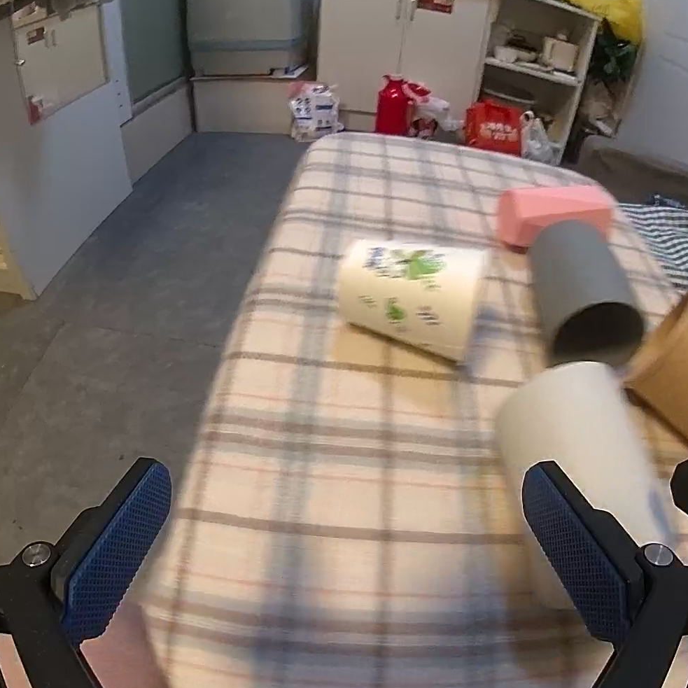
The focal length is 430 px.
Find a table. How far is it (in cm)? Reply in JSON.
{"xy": [333, 422], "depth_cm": 23.3}
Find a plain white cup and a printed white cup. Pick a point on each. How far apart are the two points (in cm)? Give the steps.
Plain white cup: pixel (577, 451), depth ≈ 15.6 cm
Printed white cup: pixel (411, 298), depth ≈ 23.4 cm
Offset across the image ≈ 9.1 cm
Depth offset = 23.4 - 15.6 = 7.8 cm
Total distance = sqrt(offset across the image^2 + depth offset^2) = sqrt(9.1^2 + 7.8^2) = 12.0 cm
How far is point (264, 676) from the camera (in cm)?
14.1
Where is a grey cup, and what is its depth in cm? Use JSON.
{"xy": [581, 282], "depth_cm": 23.6}
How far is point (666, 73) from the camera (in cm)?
120.8
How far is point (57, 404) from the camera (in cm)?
77.6
